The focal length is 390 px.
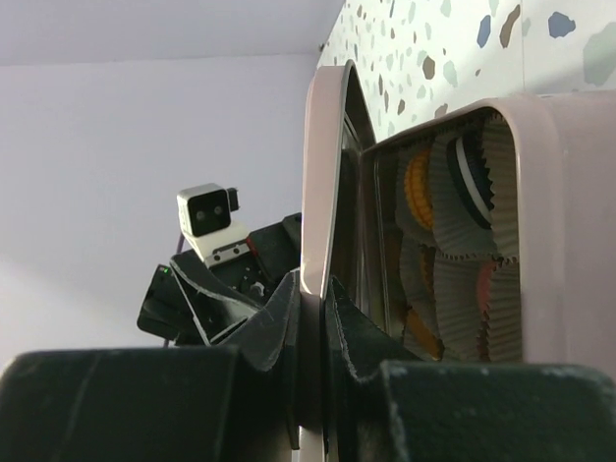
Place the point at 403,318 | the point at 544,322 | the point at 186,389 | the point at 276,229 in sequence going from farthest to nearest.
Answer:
the point at 276,229 → the point at 403,318 → the point at 544,322 → the point at 186,389

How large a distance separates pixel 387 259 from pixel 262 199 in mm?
566

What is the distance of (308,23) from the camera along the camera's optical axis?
62.6 cm

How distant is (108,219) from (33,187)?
14.9cm

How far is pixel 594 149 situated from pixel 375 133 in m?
0.319

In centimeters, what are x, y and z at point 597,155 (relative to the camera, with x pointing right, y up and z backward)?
(8.3, 2.2, -10.8)

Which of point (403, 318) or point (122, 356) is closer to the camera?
point (122, 356)

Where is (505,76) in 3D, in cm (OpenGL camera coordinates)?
(10.0, 7.9, -19.3)

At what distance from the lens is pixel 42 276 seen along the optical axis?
0.782 m

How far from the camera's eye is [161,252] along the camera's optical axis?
2.630 ft

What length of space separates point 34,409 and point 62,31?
74.5cm

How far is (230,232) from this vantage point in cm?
37.6

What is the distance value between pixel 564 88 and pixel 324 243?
12.6 centimetres

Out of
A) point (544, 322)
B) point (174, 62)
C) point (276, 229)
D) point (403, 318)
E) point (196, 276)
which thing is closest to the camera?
point (544, 322)

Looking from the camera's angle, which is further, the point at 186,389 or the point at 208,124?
the point at 208,124

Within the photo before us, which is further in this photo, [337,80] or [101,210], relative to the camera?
[101,210]

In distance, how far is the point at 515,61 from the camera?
18.5 centimetres

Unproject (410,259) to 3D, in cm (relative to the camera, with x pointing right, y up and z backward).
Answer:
(7.0, -1.9, -26.3)

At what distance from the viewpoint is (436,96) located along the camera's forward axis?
0.882 ft

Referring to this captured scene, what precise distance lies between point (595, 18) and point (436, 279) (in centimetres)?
13.9

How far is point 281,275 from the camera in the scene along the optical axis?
0.364m

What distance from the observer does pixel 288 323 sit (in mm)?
94

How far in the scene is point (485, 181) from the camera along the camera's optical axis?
0.529 ft
